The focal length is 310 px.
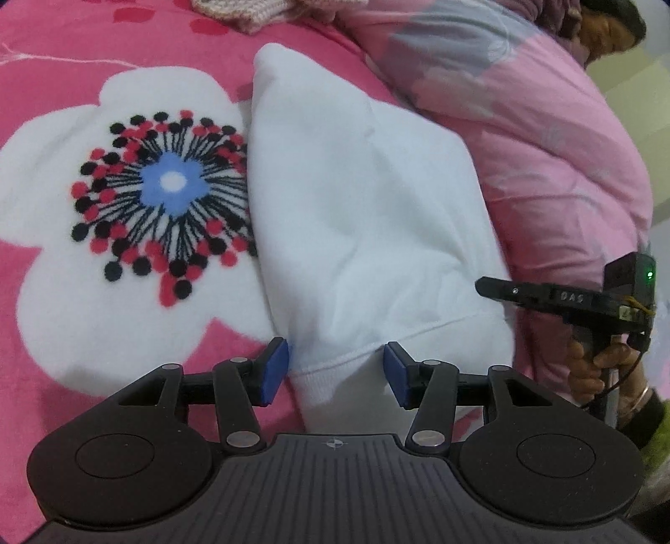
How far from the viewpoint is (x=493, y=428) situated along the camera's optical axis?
0.060 m

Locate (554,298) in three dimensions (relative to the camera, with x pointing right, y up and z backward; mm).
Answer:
(188, -21, -224)

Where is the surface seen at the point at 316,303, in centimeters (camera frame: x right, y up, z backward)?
(-1.0, -1.4, -15.6)

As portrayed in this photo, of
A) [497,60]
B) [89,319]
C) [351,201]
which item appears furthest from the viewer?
[497,60]

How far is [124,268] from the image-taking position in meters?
0.130

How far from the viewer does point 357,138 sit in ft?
0.640

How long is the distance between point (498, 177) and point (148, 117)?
1.303 ft

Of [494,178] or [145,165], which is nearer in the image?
[145,165]

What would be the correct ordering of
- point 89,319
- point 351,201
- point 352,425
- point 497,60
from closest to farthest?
point 89,319 → point 352,425 → point 351,201 → point 497,60

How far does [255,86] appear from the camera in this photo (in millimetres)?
182

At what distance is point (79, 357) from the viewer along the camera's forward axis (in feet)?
0.335

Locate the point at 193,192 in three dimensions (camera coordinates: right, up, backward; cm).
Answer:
(-8.4, 4.8, -16.6)

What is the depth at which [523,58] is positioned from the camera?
293mm

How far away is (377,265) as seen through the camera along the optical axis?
0.182 m

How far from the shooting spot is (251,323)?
0.162 meters

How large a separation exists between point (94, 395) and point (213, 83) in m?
0.235

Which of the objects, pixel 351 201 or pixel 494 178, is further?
pixel 494 178

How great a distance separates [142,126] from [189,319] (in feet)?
0.424

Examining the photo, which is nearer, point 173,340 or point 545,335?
point 173,340

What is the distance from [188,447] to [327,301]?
0.109 meters

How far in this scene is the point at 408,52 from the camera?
14.03 inches

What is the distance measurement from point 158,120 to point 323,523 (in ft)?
0.733

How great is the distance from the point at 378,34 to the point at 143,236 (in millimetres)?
441
